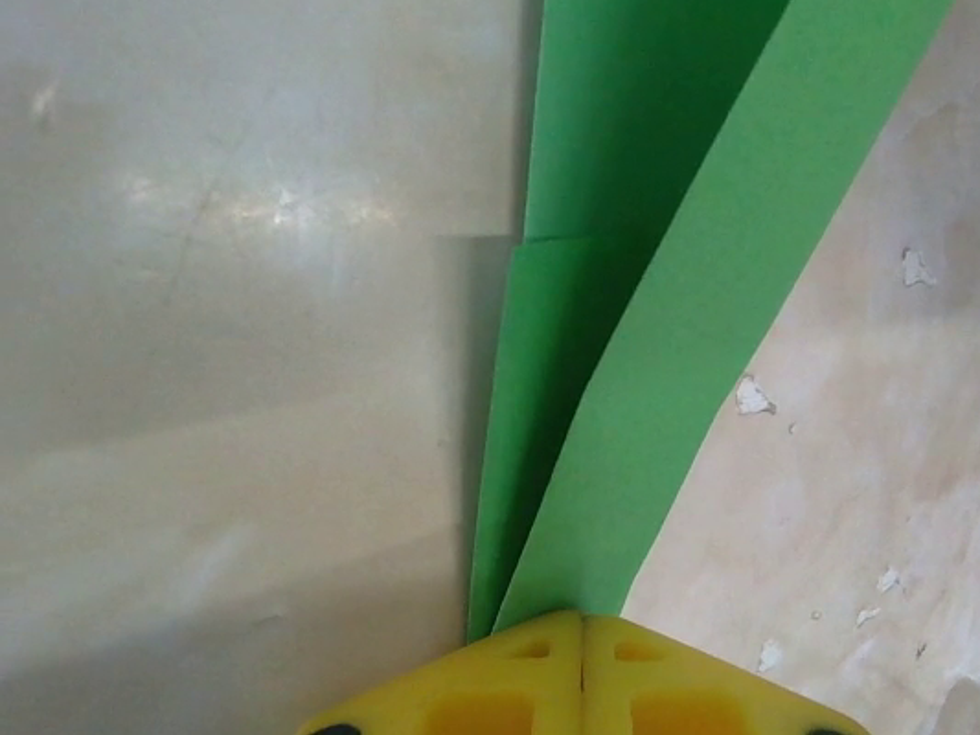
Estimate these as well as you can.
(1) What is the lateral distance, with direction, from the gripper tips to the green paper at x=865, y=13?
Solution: 3.0 centimeters to the right.
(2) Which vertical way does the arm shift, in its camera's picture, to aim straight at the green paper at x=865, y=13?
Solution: Up.
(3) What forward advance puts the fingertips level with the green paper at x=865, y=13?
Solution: 1.8 centimeters.
